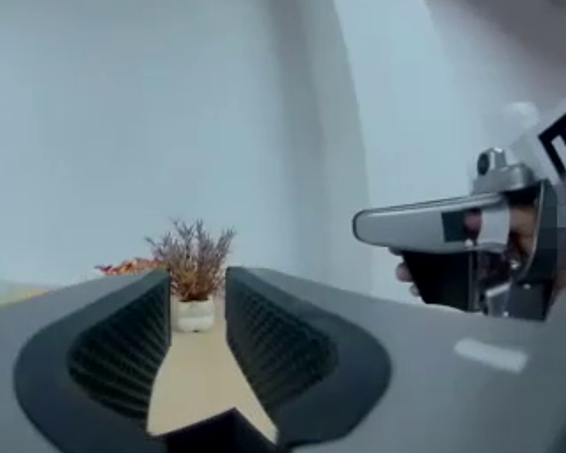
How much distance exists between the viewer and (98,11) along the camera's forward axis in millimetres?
714

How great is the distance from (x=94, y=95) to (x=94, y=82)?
0.057m

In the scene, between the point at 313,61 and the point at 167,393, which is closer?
the point at 167,393

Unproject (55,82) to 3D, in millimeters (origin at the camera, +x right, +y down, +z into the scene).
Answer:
(-898, -541, 707)

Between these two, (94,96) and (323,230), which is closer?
(94,96)

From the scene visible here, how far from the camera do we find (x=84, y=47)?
28.56 inches

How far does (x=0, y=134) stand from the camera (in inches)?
25.38

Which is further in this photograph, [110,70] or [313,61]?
[313,61]

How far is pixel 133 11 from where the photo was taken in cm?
78.1

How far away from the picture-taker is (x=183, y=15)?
876mm

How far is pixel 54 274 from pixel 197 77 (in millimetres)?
1020

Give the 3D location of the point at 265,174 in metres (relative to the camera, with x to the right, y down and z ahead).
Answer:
(-0.070, -0.214, 1.132)

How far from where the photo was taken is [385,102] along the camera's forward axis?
1.019 m

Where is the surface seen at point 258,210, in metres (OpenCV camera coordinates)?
(-0.101, -0.064, 1.138)

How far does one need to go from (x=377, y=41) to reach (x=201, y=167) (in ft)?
3.010

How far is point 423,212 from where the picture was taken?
0.578ft

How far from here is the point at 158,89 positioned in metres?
0.893

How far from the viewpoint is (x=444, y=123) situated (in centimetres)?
115.3

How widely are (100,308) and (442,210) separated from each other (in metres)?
0.186

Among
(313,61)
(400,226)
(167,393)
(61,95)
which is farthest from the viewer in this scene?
(313,61)

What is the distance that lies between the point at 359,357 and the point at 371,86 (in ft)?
3.717

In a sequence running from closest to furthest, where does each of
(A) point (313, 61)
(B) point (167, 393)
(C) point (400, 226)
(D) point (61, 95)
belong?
(C) point (400, 226), (B) point (167, 393), (D) point (61, 95), (A) point (313, 61)
